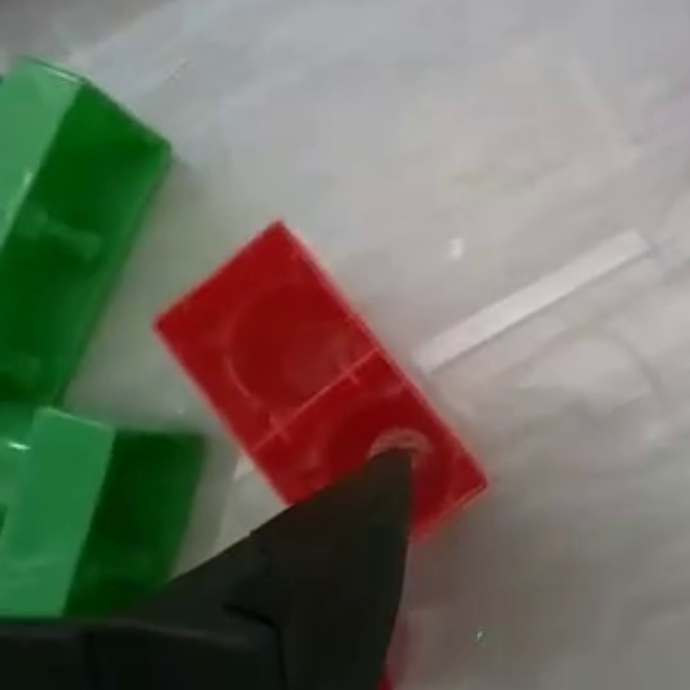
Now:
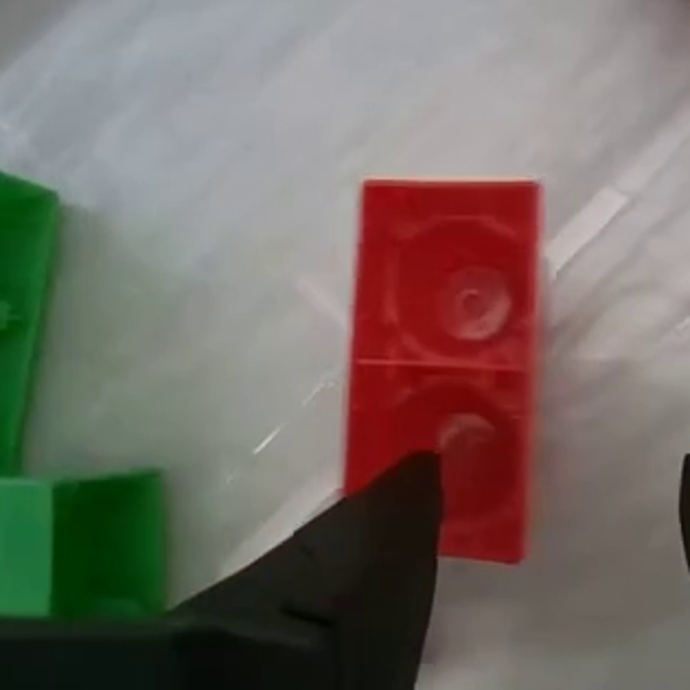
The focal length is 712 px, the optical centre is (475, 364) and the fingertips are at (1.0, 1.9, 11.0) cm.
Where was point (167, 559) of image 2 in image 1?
[187, 527]
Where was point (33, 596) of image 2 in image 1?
[71, 535]
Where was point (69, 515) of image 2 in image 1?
[117, 463]
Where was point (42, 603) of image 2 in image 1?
[77, 543]
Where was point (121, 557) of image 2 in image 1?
[152, 515]
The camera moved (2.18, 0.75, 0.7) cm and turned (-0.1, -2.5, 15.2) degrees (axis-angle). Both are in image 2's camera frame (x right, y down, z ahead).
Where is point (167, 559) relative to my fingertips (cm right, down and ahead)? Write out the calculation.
In image 1: (187, 527)
Lens distortion: small
Corrected for the turn = (187, 527) rotated by (0.1, 2.5, -15.2) degrees = (274, 588)
Parallax in x = 274 - 167 = 107 px
Pixels from centre = 274 - 475 = -201 px
Depth = (focal length · move right - pixels from centre · move ahead) / parallax = (712 · 2.18 - (-201) · 0.7) / 107 = (1552.16 - (-140.7)) / 107 = 1692.86 / 107 = 15.8 cm
Right of the camera = (x - centre x) · depth / focal length = (167 - 475) · 15.8 / 712 = -6.8 cm
Down from the camera = (y - centre y) · depth / focal length = (559 - 364) · 15.8 / 712 = 4.3 cm
From the fingertips = (right, down, depth) - fingertips = (-6.8, 4.3, 15.8) - (1.0, 1.9, 11.0) = (-7.8, 2.4, 4.8) cm
Would the fingertips close on that exact spot? no
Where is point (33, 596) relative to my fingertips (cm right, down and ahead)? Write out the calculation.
In image 1: (71, 535)
Lens distortion: small
Corrected for the turn = (71, 535) rotated by (0.1, 2.5, -15.2) degrees = (168, 624)
Parallax in x = 168 - 33 = 135 px
Pixels from centre = 168 - 475 = -307 px
Depth = (focal length · move right - pixels from centre · move ahead) / parallax = (712 · 2.18 - (-307) · 0.7) / 135 = (1552.16 - (-214.9)) / 135 = 1767.06 / 135 = 13.1 cm
Right of the camera = (x - centre x) · depth / focal length = (33 - 475) · 13.1 / 712 = -8.1 cm
Down from the camera = (y - centre y) · depth / focal length = (596 - 364) · 13.1 / 712 = 4.3 cm
From the fingertips = (right, down, depth) - fingertips = (-8.1, 4.3, 13.1) - (1.0, 1.9, 11.0) = (-9.1, 2.4, 2.1) cm
Would the fingertips close on that exact spot? no
